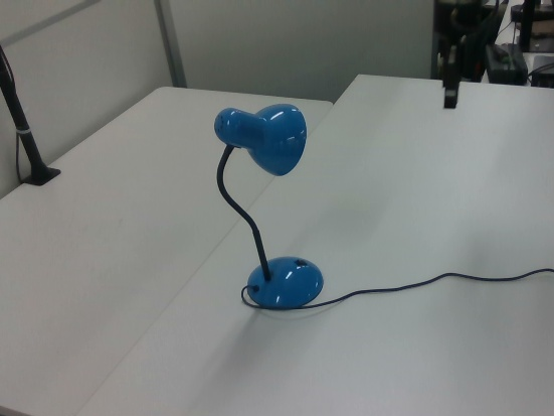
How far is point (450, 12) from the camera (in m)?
0.968
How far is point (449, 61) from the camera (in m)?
0.982
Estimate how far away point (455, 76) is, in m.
1.003
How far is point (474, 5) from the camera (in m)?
0.964
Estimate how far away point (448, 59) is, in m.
0.983
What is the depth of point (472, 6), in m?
0.963
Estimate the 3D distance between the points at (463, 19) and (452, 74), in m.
0.084
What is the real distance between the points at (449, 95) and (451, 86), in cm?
2.6
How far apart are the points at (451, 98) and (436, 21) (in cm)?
13.0
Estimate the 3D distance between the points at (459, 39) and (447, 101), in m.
0.106
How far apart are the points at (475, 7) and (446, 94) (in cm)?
14.6
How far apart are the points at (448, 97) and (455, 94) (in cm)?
1.4
